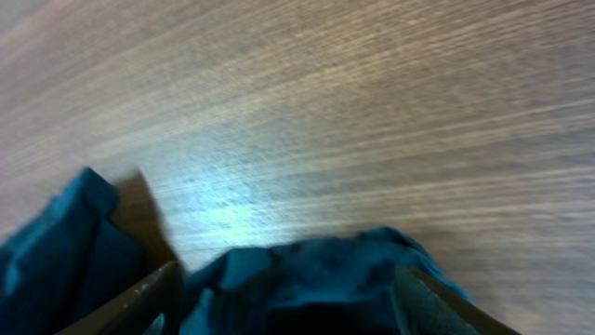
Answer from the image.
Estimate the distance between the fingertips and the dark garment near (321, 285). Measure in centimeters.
The gap is 5.1 cm.

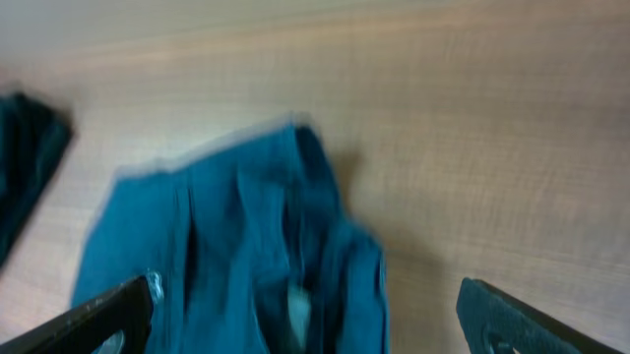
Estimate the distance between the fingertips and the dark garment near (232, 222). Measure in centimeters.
The gap is 16.3 cm.

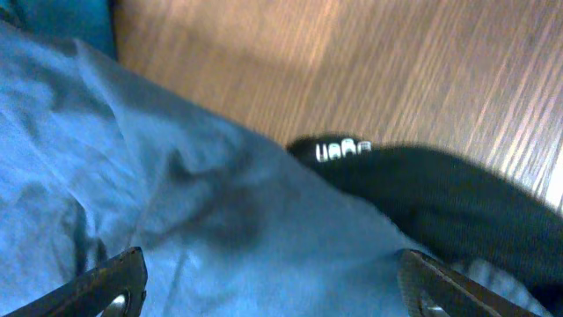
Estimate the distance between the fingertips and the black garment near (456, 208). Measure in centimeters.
The gap is 9.6 cm.

